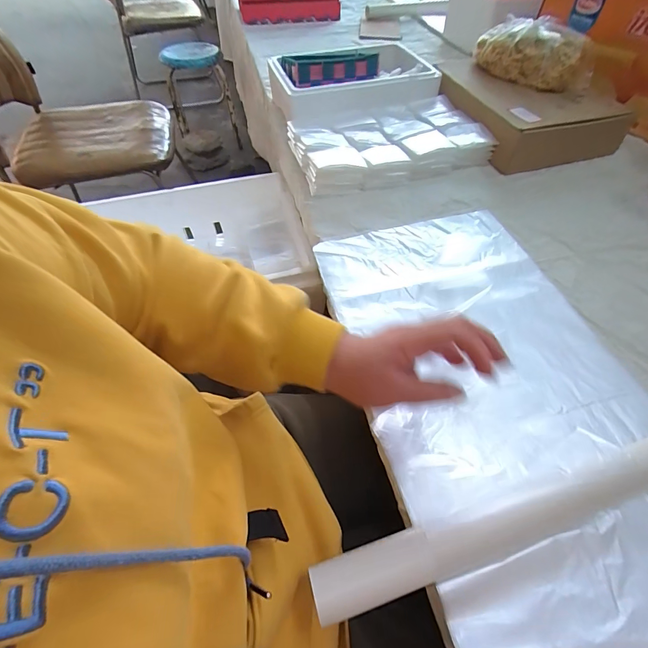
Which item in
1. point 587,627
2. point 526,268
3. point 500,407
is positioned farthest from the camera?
point 526,268

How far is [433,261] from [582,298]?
201mm

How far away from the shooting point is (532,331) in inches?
17.14

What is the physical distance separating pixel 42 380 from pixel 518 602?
1.213 feet

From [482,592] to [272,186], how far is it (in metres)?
0.728

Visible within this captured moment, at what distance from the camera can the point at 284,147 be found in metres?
0.736

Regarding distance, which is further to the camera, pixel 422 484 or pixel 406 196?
pixel 406 196

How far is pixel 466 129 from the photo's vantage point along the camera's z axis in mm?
623

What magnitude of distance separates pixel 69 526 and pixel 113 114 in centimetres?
136.1

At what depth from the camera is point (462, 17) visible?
916mm

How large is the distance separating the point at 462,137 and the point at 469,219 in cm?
17.0

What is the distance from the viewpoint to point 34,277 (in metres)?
0.178

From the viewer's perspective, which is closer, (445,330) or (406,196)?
(445,330)

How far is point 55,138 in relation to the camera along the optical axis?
1.066 metres

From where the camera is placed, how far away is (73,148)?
1029mm

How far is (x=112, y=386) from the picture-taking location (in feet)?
0.651

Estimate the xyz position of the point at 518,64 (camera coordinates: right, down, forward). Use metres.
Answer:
(0.365, -0.485, 0.635)

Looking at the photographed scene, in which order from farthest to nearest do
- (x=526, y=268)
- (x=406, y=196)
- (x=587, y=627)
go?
(x=406, y=196), (x=526, y=268), (x=587, y=627)

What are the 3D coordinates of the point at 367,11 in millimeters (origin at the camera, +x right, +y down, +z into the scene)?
(139, -976, 1072)

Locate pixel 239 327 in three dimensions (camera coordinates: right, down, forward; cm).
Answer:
(-7.0, 0.2, 29.9)

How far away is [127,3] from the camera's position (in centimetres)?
179.2

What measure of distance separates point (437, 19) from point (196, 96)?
164.2 centimetres

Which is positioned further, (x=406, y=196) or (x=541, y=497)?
(x=406, y=196)
